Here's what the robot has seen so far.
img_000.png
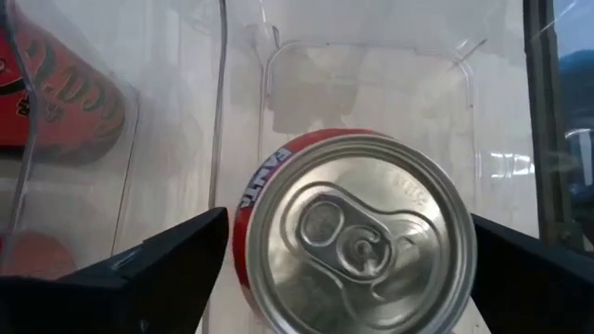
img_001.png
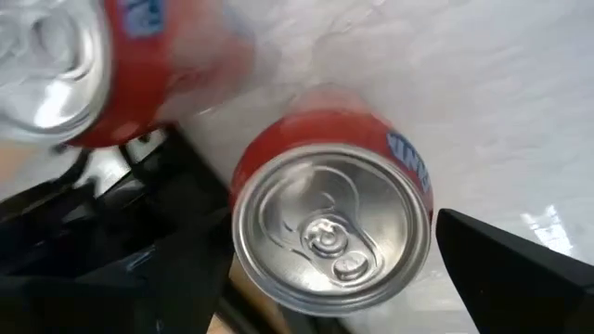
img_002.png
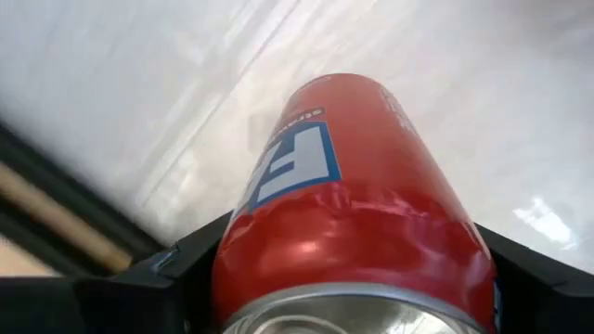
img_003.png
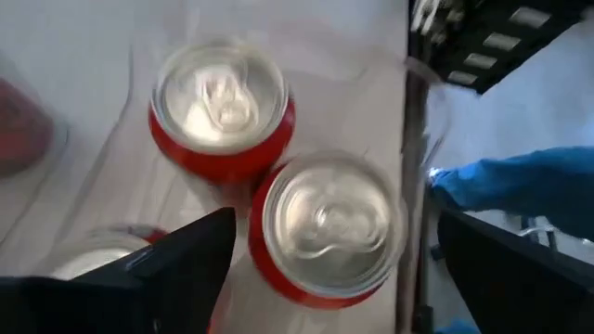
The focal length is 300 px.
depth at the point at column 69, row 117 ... 0.233 meters
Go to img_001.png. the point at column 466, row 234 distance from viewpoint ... 0.086 meters
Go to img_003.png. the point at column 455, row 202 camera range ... 0.259 meters
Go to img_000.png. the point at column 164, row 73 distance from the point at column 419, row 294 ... 0.197 meters
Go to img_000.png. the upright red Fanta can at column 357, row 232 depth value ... 0.073 meters
